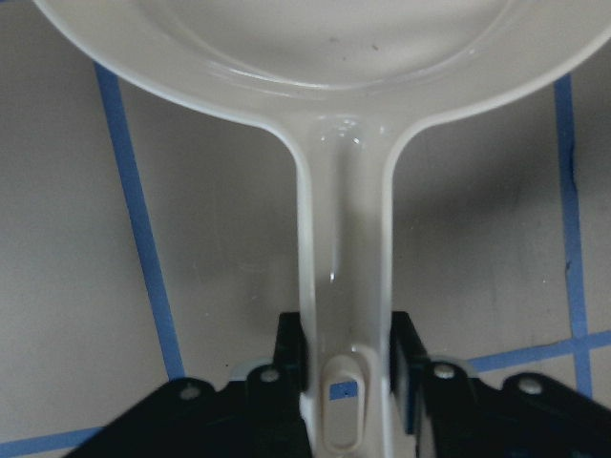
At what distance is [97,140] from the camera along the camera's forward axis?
23.2cm

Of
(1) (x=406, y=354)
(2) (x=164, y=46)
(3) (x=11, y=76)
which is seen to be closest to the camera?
(1) (x=406, y=354)

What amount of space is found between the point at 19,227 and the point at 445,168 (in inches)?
9.08

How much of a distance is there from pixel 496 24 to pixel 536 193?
3.95 inches

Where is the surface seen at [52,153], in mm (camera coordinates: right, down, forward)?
(-136, -39, 231)

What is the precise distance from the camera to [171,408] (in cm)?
9.8

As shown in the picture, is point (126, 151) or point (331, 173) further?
point (126, 151)

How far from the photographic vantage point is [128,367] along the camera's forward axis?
0.829ft

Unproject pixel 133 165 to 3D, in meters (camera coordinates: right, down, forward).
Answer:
(-0.095, -0.033, 0.235)

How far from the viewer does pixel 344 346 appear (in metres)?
0.151

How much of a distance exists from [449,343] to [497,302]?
3.7 centimetres

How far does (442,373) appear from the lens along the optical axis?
0.362 ft

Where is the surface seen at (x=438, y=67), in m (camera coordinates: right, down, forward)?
(0.055, -0.071, 0.197)

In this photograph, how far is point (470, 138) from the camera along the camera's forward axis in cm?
24.3

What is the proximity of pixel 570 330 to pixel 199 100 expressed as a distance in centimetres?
24.8

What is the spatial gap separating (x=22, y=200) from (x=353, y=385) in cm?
19.7

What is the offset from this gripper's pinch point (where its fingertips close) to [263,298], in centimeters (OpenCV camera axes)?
(-4.0, 0.1, 9.1)

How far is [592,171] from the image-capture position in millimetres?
251

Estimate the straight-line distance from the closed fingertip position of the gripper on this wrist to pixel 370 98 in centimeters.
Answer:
9.2

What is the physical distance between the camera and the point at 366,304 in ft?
0.487

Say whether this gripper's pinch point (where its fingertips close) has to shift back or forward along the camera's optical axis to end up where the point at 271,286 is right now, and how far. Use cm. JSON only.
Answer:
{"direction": "forward", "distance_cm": 9.1}

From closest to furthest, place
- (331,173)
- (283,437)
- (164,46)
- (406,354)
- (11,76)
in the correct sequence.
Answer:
(283,437) < (406,354) < (331,173) < (164,46) < (11,76)

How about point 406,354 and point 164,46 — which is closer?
point 406,354

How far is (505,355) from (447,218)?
0.092 metres

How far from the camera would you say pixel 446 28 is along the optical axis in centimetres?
19.6

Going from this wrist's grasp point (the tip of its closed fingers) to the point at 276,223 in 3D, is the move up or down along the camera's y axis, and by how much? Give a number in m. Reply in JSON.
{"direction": "up", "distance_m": 0.041}
